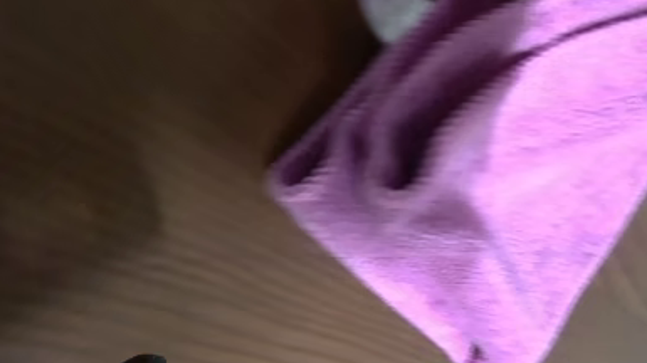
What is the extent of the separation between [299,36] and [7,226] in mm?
76

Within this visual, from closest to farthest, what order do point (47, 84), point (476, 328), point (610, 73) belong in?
point (47, 84) → point (610, 73) → point (476, 328)

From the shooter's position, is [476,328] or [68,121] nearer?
[68,121]

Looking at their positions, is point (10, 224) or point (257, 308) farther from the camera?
point (257, 308)

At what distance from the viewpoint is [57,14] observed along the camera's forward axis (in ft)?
0.357

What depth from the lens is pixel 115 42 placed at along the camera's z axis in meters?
0.116

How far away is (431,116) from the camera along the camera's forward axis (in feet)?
0.436

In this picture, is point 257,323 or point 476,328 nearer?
point 257,323

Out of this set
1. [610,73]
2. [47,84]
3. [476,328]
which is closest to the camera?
[47,84]

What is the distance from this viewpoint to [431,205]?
142mm

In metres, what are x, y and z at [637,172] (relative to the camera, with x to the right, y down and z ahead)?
(0.126, -0.004, 0.202)

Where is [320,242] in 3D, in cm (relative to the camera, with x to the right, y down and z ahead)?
(0.0, 1.8, 16.3)

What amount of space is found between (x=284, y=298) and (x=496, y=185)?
0.074m

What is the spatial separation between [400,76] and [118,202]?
73mm

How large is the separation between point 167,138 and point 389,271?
0.071 meters

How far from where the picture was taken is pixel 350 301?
0.582 ft

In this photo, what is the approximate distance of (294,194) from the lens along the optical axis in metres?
0.134

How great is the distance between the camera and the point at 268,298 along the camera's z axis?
0.156 meters

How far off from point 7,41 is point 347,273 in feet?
0.351

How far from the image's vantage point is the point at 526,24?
0.126 metres

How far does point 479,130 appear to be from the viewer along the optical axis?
0.140 metres

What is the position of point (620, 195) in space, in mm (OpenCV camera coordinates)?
(120, 6, 204)

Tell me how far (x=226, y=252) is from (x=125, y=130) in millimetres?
40
